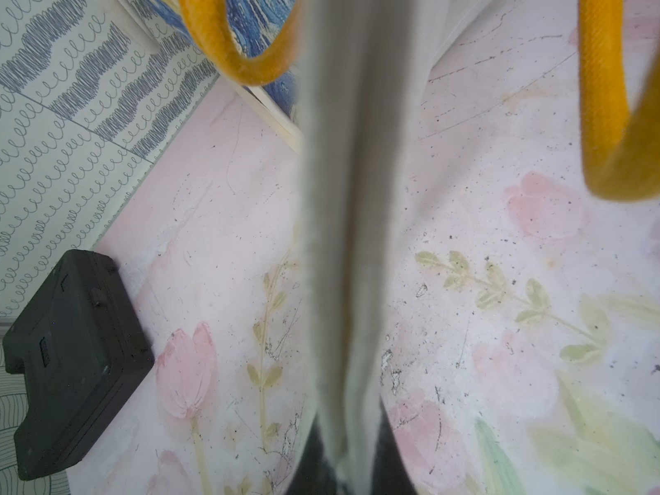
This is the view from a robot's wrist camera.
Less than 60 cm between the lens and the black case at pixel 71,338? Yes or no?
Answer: Yes.
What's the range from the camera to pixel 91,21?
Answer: 40.5 cm.
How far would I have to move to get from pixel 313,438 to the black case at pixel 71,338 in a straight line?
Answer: 46.9 cm.
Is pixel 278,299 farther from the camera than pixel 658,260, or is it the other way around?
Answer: Pixel 278,299.
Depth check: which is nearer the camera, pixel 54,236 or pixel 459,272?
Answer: Pixel 459,272.
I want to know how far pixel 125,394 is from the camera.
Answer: 39.9 cm.
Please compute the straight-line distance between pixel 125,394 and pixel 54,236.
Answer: 32.8 cm.
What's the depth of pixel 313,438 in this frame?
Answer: 7.2 cm.
